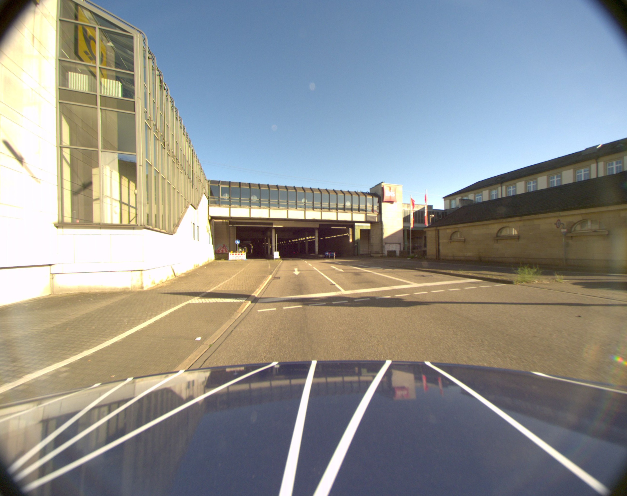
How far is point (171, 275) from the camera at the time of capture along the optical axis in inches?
451

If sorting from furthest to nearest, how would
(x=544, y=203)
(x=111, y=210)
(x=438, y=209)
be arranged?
(x=438, y=209)
(x=544, y=203)
(x=111, y=210)

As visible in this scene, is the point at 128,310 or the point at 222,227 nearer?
the point at 128,310

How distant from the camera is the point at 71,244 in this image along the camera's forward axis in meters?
7.41

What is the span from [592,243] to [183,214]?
25.0 meters

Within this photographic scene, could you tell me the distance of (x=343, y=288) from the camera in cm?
903

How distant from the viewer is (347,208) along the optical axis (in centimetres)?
3475

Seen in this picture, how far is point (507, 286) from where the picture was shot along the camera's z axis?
8.25 m

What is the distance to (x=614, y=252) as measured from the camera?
12.6 metres

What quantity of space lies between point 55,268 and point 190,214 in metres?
8.70

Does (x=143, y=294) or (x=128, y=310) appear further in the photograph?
(x=143, y=294)

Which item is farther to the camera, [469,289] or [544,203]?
[544,203]

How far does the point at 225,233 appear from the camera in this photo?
33682 millimetres

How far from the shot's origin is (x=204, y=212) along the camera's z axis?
2331 centimetres

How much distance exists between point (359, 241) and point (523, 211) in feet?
83.3

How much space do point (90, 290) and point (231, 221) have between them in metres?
28.2

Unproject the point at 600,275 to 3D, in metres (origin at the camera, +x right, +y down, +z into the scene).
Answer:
(14.77, 1.26, 11.37)

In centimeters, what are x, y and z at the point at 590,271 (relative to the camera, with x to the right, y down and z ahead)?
(1563, 118, 1250)

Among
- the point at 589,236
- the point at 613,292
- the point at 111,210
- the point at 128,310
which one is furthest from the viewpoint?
the point at 589,236

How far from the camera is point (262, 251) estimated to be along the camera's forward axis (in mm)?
58761

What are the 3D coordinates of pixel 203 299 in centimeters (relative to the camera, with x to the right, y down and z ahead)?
(-378, 165, 746)

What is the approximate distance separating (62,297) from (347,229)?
125ft

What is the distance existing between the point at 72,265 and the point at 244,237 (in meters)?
47.6
